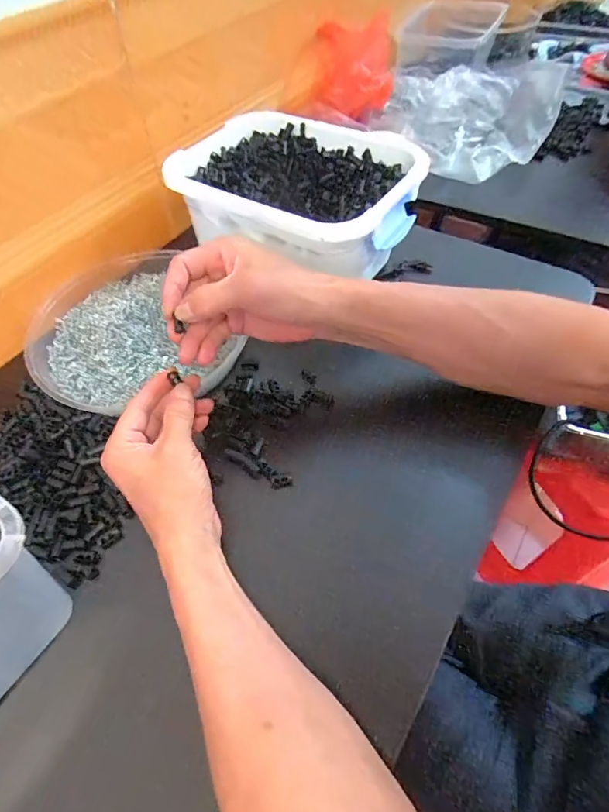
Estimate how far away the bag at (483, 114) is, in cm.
65.1
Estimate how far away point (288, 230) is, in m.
0.430
